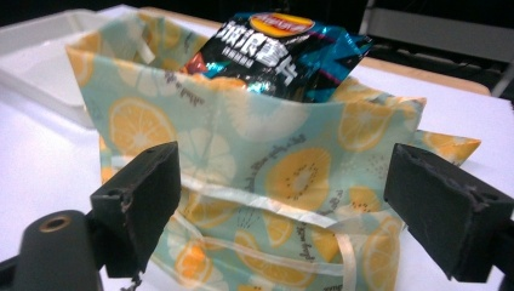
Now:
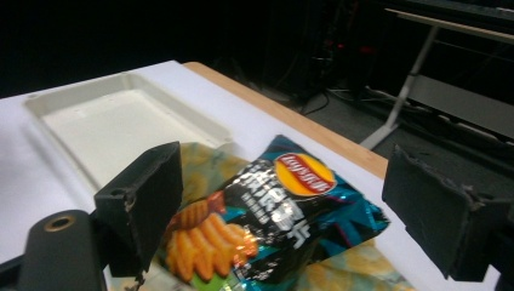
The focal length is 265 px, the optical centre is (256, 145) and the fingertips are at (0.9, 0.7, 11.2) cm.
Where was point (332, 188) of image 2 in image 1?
[312, 27]
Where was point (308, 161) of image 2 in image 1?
[282, 16]
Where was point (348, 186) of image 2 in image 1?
[327, 24]
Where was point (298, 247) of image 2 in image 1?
[288, 85]
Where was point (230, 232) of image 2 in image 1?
[218, 83]
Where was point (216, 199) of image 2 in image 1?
[195, 61]
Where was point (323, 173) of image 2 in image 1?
[299, 20]
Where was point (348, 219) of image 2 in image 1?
[333, 59]
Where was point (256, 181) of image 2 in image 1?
[233, 34]
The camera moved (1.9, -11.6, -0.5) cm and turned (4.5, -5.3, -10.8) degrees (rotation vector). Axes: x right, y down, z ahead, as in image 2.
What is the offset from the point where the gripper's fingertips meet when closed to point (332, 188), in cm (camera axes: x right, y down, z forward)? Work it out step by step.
Match in image 1: (312, 27)
Lens distortion: small
With the camera's turn undone = (312, 27) rotated by (-4.5, 5.3, 10.8) degrees = (355, 63)
Parallax in y = 63 - 188 = -125 px
Pixels from centre = 63 - 145 = -82 px
Depth = (focal length * move down - pixels from centre * move ahead) / parallax = (265 * (-11.6) - (-82) * (-0.5)) / (-125) = (-3074 - 41) / (-125) = -3115 / (-125) = 24.9 cm
Right of the camera = (x - centre x) * depth / focal length = (332 - 256) * 24.9 / 265 = 7.1 cm
Down from the camera = (y - centre y) * depth / focal length = (188 - 145) * 24.9 / 265 = 4.0 cm
From the fingertips = (right, down, depth) - fingertips = (7.1, 4.0, 24.9) - (0.9, 0.7, 11.2) = (6.2, 3.3, 13.7) cm
Would the fingertips close on that exact spot? no
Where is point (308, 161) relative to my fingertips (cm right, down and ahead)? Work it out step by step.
Match in image 1: (282, 16)
Lens distortion: small
With the camera's turn undone = (282, 16) rotated by (-4.5, 5.3, 10.8) degrees = (327, 48)
Parallax in y = 48 - 161 = -113 px
Pixels from centre = 48 - 145 = -97 px
Depth = (focal length * move down - pixels from centre * move ahead) / parallax = (265 * (-11.6) - (-97) * (-0.5)) / (-113) = (-3074 - 48.5) / (-113) = -3122.5 / (-113) = 27.6 cm
Right of the camera = (x - centre x) * depth / focal length = (308 - 256) * 27.6 / 265 = 5.4 cm
Down from the camera = (y - centre y) * depth / focal length = (161 - 145) * 27.6 / 265 = 1.7 cm
From the fingertips = (right, down, depth) - fingertips = (5.4, 1.7, 27.6) - (0.9, 0.7, 11.2) = (4.5, 1.0, 16.4) cm
Would the fingertips close on that exact spot? no
